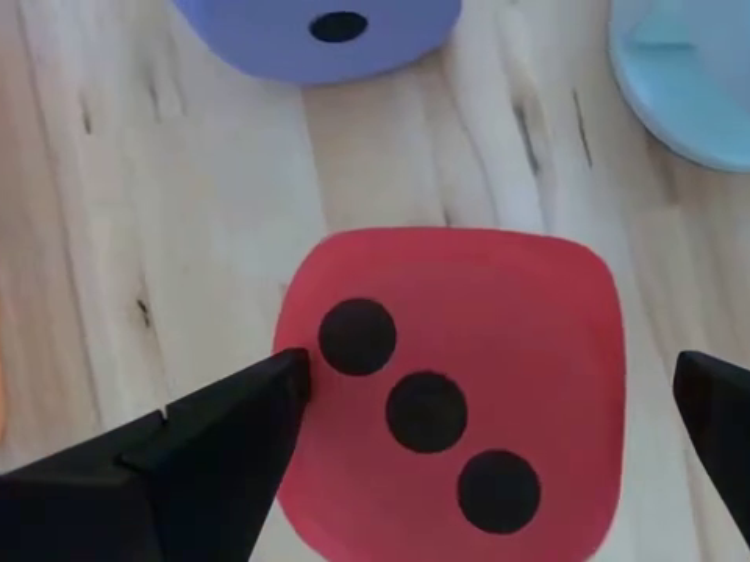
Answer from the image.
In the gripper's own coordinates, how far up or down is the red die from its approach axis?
down by 0.4 cm

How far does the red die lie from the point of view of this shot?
10.8 cm

